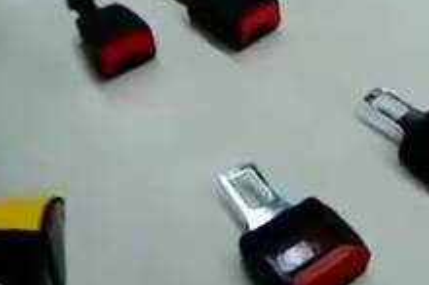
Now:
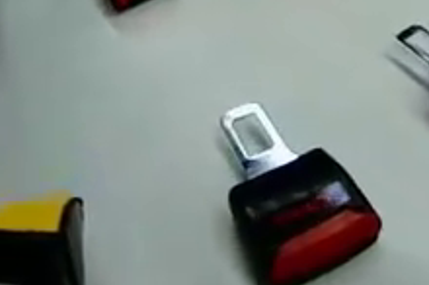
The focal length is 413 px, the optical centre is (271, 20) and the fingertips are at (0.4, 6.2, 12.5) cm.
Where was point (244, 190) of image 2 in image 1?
[252, 237]
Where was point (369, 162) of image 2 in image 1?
[352, 206]
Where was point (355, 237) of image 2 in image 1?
[350, 267]
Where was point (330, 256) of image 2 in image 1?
out of view
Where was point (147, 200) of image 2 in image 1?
[159, 253]
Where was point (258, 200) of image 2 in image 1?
[265, 244]
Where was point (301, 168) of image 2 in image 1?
[298, 215]
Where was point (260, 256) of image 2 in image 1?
out of view
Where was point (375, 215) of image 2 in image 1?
[365, 248]
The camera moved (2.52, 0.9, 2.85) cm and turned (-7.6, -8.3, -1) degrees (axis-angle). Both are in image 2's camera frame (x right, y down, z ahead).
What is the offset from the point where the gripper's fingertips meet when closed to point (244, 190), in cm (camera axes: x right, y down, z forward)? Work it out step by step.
In image 1: (252, 237)
Lens distortion: significant, but it mostly cancels in the depth
Corrected for the turn = (252, 237) rotated by (7.6, 8.3, 1) degrees = (308, 172)
Shift in x = 308 − 244 = 64 px
Pixels from centre = 308 − 271 = 37 px
Depth = (focal length × move right − pixels from centre × move ahead) ÷ shift = (413 × 2.52 − 37 × 2.85) ÷ 64 = (1040.76 − 105.45) ÷ 64 = 935.31 ÷ 64 = 14.6 cm
Right of the camera ≈ -1.0 cm
Down from the camera ≈ 6.4 cm
Offset = (right, down, depth) − fingertips = (-1.0, 6.4, 14.6) − (0.4, 6.2, 12.5) = (-1.4, 0.2, 2.1) cm
Would the fingertips close on that exact spot? no
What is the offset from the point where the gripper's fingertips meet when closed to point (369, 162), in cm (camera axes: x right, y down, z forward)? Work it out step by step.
In image 1: (352, 206)
Lens distortion: significant, but it mostly cancels in the depth
Corrected for the turn = (352, 206) rotated by (7.6, 8.3, 1) degrees = (408, 151)
Shift in x = 408 − 369 = 39 px
Pixels from centre = 408 − 271 = 137 px
Depth = (focal length × move right − pixels from centre × move ahead) ÷ shift = (413 × 2.52 − 137 × 2.85) ÷ 39 = (1040.76 − 390.45) ÷ 39 = 650.31 ÷ 39 = 16.7 cm
Right of the camera ≈ 4.2 cm
Down from the camera ≈ 6.1 cm
Offset = (right, down, depth) − fingertips = (4.2, 6.1, 16.7) − (0.4, 6.2, 12.5) = (3.8, -0.1, 4.2) cm
Would the fingertips close on that exact spot? no
